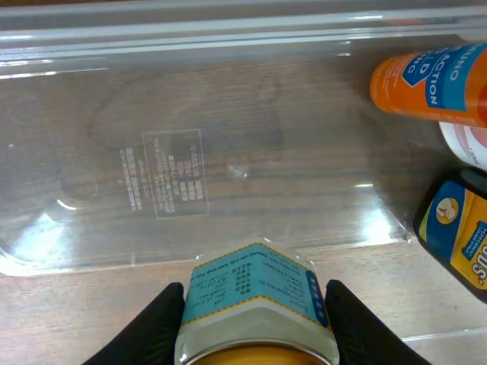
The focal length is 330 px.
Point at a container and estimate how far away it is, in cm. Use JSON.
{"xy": [254, 310], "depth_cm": 7.2}
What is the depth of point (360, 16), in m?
0.159
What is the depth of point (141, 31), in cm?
15.5
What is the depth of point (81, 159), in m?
0.173
